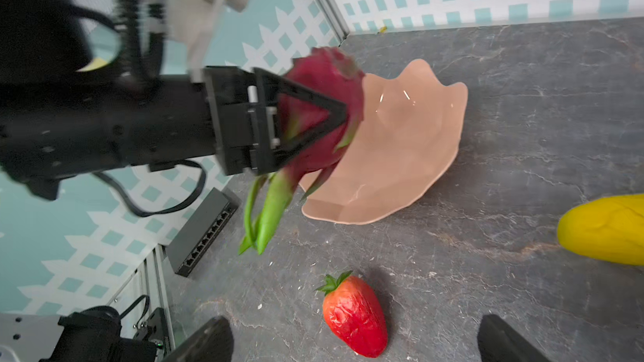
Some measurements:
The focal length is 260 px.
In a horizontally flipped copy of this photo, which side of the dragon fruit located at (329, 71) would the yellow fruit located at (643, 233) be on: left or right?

Left

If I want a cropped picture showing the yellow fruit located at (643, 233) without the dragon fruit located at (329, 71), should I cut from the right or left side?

Left

